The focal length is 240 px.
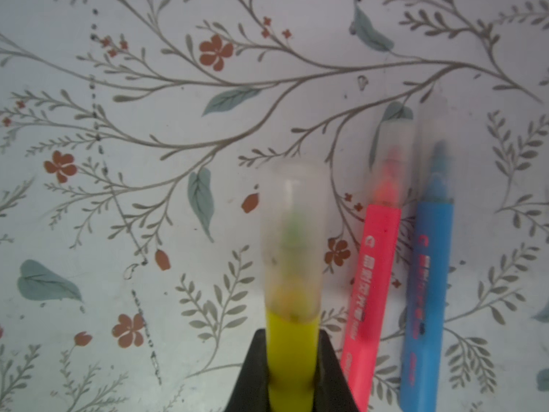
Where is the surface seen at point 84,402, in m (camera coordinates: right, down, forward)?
(-0.094, 0.091, 0.129)

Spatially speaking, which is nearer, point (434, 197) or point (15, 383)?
point (434, 197)

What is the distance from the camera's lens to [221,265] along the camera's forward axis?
0.399ft

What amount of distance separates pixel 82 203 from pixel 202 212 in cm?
5.8

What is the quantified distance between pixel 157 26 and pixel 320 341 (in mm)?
146

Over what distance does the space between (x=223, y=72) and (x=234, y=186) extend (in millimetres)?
51

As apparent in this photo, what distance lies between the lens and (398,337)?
116 mm

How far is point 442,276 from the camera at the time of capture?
101mm

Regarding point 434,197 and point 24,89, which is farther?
point 24,89

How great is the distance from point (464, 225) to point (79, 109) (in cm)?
19.3

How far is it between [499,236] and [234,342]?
0.139 m

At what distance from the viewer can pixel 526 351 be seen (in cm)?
11.3

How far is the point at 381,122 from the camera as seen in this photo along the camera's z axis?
0.113 meters

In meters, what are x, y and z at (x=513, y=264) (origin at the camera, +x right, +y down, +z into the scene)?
(0.118, 0.027, 0.111)

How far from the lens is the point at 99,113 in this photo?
12.3 centimetres

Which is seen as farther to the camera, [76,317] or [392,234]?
[76,317]

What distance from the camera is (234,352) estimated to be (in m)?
0.123

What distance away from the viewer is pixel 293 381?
7.0cm

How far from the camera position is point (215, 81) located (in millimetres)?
118

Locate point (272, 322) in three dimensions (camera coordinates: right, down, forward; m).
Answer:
(0.000, 0.033, 0.075)

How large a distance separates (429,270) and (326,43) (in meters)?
0.108
